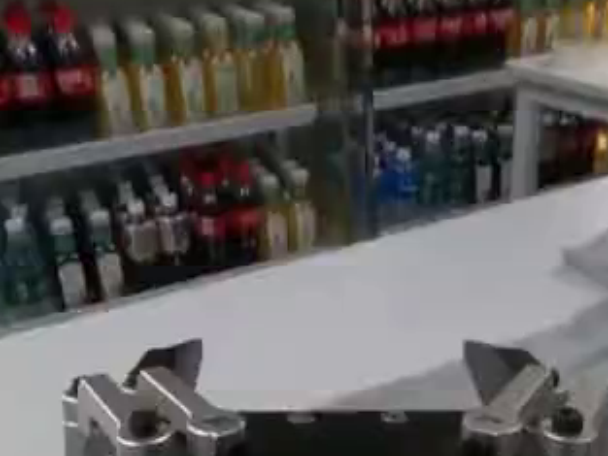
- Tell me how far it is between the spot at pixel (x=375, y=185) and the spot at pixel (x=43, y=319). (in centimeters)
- ~71.8 cm
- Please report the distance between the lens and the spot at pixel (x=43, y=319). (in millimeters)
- ~1254 mm
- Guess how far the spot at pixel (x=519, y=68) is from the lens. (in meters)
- ~1.292 m
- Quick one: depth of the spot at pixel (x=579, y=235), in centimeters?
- ~59.5 cm
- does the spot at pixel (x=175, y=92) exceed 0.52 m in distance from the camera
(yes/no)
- Yes
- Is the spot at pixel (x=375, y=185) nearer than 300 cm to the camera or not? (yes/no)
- Yes
